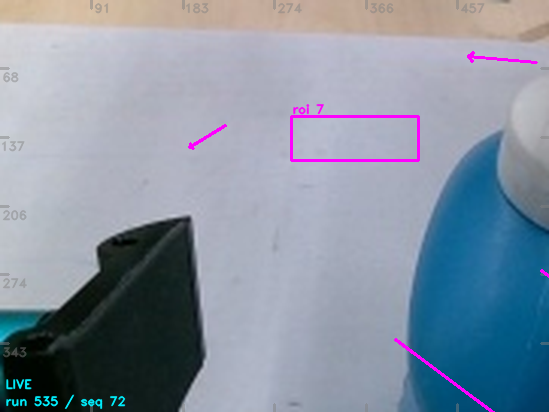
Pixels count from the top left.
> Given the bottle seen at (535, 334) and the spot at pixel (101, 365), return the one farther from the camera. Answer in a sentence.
The farther one is the bottle seen at (535, 334).
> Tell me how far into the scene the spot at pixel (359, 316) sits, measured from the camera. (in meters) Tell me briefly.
Somewhere near 0.308 m.
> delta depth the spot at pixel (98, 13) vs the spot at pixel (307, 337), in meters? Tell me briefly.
by 0.216 m
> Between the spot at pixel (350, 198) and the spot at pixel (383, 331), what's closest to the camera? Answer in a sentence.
Pretty sure it's the spot at pixel (383, 331).
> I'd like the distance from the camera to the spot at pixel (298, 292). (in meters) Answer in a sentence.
It's roughly 0.320 m from the lens.
